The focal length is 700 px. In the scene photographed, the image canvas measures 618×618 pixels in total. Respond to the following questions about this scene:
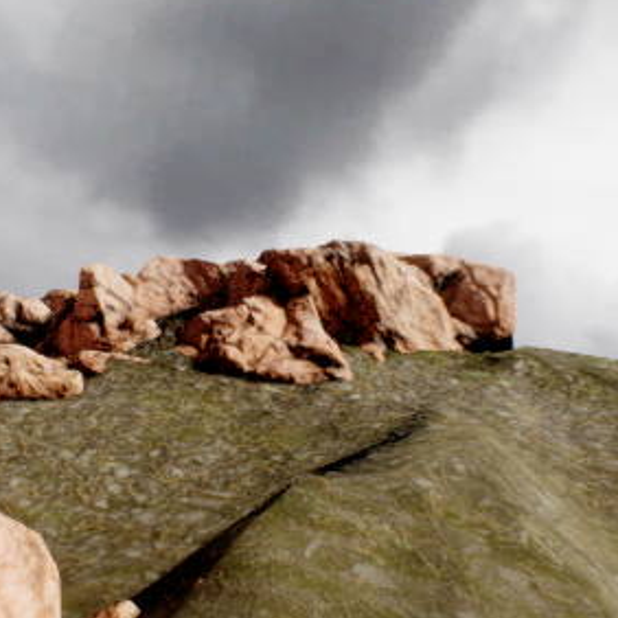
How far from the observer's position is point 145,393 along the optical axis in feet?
161

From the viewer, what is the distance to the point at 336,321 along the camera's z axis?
64.0m

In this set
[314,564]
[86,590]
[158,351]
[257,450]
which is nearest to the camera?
[314,564]

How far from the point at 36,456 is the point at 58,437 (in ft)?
9.24

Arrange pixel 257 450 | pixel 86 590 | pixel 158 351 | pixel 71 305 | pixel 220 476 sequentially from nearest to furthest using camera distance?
pixel 86 590 < pixel 220 476 < pixel 257 450 < pixel 158 351 < pixel 71 305

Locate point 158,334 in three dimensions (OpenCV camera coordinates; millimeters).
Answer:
(-13707, 2561, 61865)

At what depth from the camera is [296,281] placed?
64309 mm

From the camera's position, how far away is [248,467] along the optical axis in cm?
3749

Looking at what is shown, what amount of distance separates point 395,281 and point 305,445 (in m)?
30.2

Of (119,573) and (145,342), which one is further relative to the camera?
(145,342)

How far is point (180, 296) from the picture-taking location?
6934 centimetres

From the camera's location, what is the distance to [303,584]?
1725 cm

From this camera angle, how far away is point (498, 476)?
28.3 m

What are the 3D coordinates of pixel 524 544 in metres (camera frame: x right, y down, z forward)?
(6.67, 7.54, 22.27)

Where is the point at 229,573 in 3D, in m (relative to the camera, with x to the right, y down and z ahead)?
(-2.12, 6.92, 17.48)

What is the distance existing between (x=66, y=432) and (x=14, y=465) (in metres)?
5.05

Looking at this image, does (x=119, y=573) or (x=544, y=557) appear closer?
(x=544, y=557)

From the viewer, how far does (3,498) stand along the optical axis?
32406mm

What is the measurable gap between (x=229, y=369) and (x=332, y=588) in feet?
126

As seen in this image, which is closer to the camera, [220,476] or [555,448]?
[220,476]

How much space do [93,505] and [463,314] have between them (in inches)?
1861

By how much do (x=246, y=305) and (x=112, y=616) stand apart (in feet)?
149

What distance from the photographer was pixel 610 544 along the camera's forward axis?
30.1m
